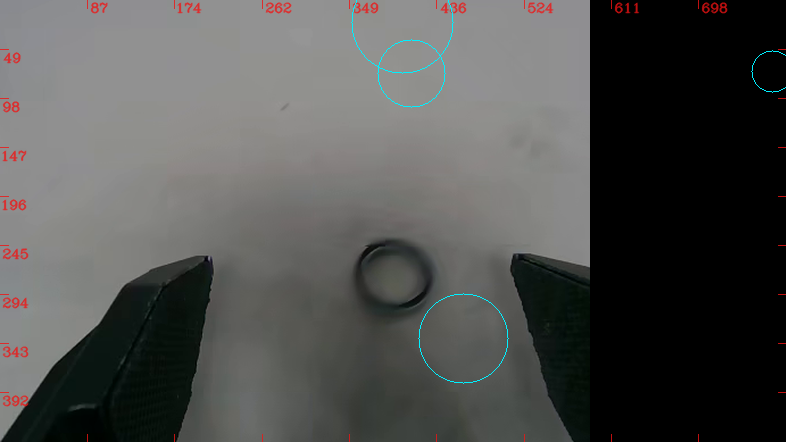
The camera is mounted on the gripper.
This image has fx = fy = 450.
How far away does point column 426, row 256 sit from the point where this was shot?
106 mm
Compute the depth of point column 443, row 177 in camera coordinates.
115 mm
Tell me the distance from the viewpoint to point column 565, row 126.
121 mm
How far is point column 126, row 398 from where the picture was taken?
61 mm
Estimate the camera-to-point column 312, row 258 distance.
108 mm
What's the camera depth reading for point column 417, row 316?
101 mm
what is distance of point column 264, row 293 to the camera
106 mm
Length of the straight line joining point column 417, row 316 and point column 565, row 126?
70 mm
